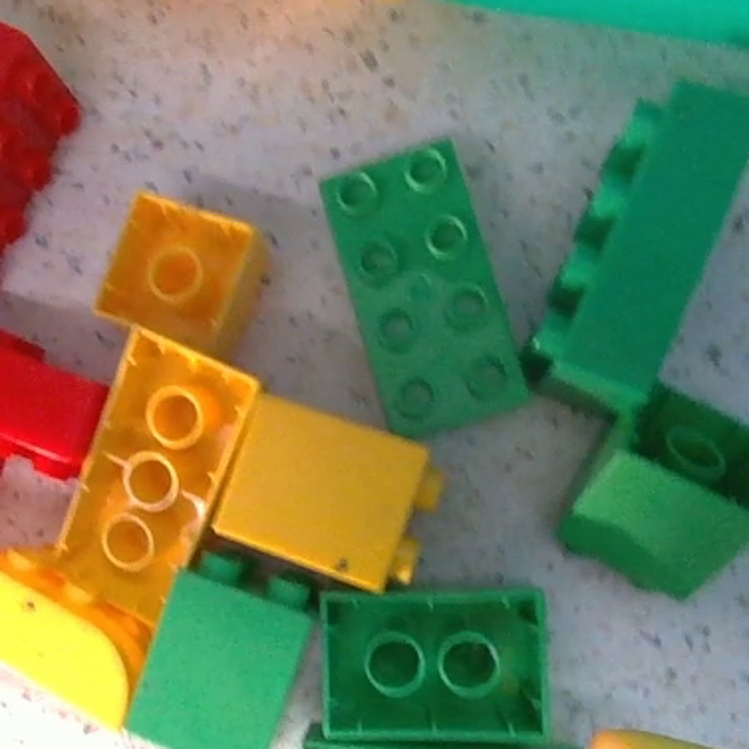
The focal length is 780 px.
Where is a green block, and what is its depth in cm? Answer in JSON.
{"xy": [428, 302], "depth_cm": 17.4}
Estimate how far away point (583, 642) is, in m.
0.184
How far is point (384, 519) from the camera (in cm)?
16.2
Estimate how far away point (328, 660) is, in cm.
17.4
